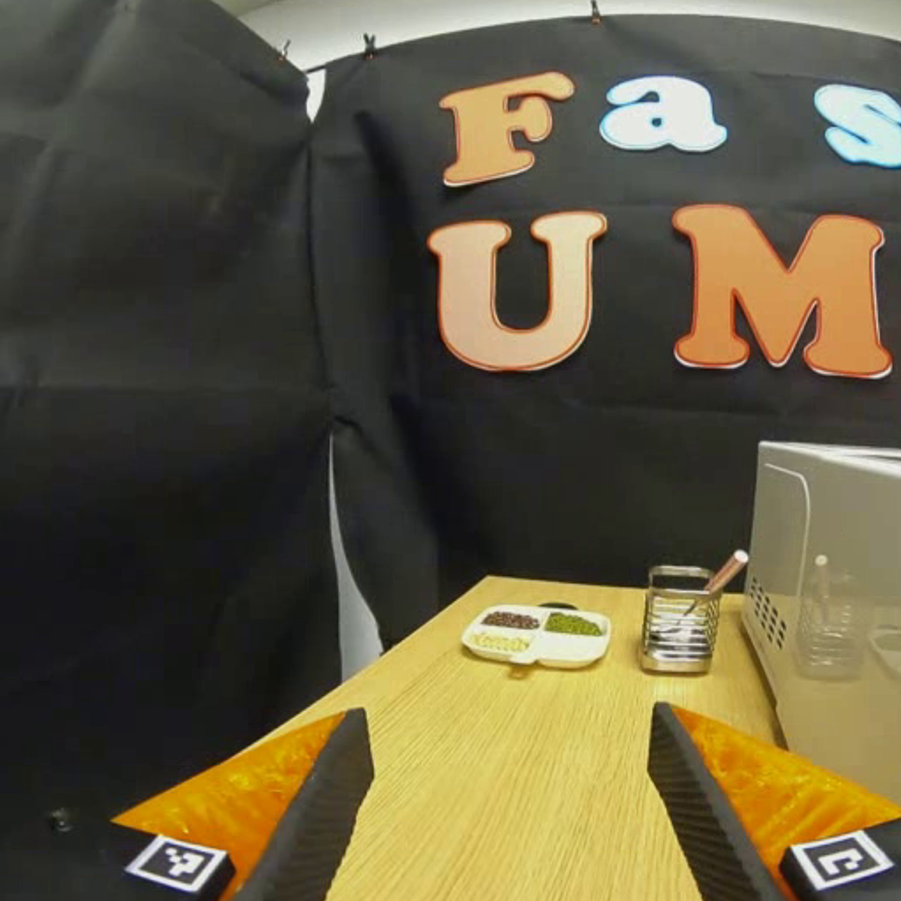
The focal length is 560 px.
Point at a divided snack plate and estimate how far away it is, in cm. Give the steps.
Pixel: (545, 647)
Edges: (464, 630), (609, 641)
Apparent size = sqrt((609 - 464)^2 + (641 - 630)^2) = 145 px
Physical size ≈ 16.6 cm
Distance from the camera = focal length * physical size / apparent size = 560 * 16.6 / 145 = 64.1 cm
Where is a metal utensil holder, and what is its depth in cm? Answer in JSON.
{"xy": [679, 603], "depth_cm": 55.6}
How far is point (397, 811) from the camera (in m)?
0.30
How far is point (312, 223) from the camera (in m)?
0.98
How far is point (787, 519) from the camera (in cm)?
49.4
